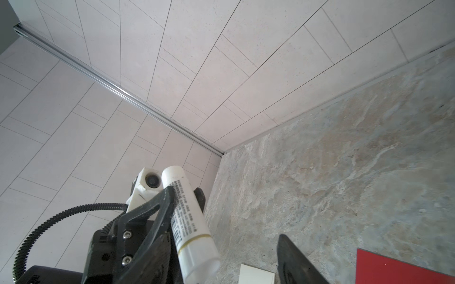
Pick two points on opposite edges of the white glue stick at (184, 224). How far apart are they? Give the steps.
Physical size ≈ 2.4 cm
Endpoints: (172, 228), (204, 220)
Apparent size = sqrt((204 - 172)^2 + (228 - 220)^2) = 33 px
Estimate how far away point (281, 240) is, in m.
0.09
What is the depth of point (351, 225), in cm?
27.8
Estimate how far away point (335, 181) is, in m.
0.33
